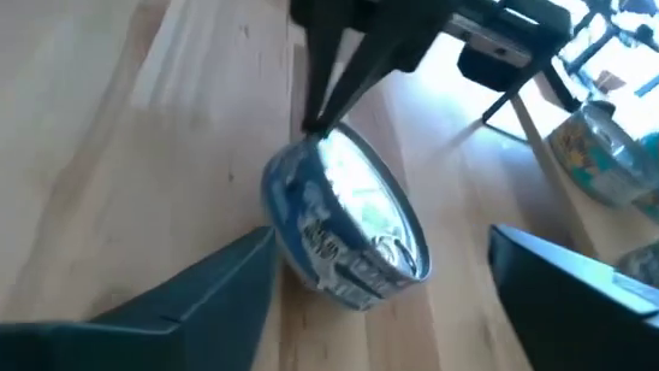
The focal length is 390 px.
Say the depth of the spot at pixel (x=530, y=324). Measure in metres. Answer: 0.08m
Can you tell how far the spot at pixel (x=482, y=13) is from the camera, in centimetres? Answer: 18cm
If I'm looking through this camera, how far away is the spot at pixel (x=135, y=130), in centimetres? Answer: 19cm
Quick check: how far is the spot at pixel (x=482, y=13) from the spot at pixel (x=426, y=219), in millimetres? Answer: 131mm
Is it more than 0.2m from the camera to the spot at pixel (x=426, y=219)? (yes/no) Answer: yes
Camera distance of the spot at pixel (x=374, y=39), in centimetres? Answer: 16cm
